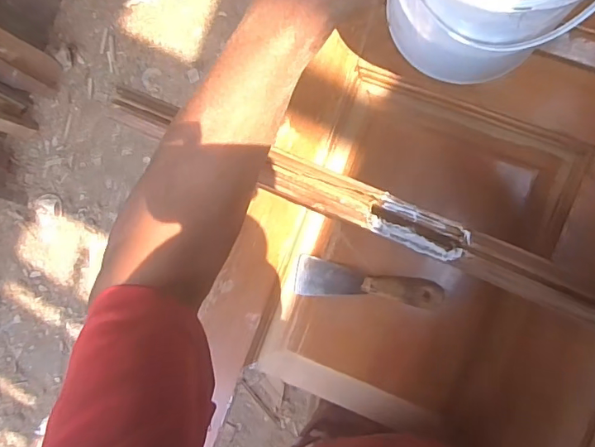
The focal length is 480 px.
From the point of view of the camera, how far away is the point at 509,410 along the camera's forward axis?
0.53 m

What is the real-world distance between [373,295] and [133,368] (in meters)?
0.32

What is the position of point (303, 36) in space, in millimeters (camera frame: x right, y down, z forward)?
(4, -112, 285)

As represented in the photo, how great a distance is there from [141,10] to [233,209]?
4.181 feet

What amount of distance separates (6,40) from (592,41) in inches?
53.64

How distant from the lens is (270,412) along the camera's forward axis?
53.03 inches

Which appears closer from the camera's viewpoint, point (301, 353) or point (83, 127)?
point (301, 353)

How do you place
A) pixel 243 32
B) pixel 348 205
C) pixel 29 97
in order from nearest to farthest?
pixel 243 32, pixel 348 205, pixel 29 97

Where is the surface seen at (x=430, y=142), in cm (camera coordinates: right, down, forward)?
(15.4, -9.3, 55.1)

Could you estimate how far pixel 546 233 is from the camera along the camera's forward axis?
52.6 centimetres

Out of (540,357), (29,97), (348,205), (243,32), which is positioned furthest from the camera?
(29,97)

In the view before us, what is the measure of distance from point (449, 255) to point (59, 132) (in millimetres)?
1357

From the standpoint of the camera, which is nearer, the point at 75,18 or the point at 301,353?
the point at 301,353

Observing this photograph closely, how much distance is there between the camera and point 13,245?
4.767ft

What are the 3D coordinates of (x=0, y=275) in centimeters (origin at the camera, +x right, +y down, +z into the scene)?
(-91.4, 15.9, 146.7)

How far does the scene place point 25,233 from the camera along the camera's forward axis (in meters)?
1.45

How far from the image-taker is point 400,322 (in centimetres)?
53.0

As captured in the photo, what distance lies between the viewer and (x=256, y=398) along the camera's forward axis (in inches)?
53.34

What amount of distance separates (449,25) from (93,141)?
1.27 m

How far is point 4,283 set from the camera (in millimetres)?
1476

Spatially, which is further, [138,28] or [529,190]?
[138,28]

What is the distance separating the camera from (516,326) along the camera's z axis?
521 mm

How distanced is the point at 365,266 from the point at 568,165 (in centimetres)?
25.0
